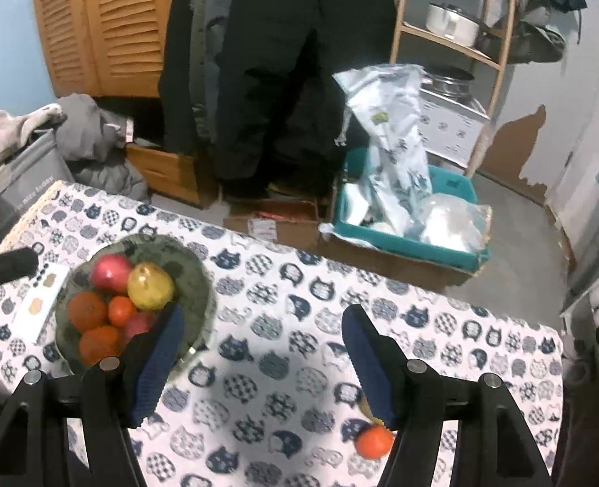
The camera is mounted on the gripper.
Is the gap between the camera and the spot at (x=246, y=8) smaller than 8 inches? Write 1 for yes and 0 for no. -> 0
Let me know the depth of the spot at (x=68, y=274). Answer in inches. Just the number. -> 14.8
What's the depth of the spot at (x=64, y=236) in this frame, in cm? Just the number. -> 41.4
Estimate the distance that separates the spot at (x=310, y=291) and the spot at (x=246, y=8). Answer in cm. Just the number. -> 51.2
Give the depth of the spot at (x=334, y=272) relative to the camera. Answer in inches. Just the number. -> 16.5
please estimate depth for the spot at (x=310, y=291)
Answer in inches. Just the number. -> 15.8
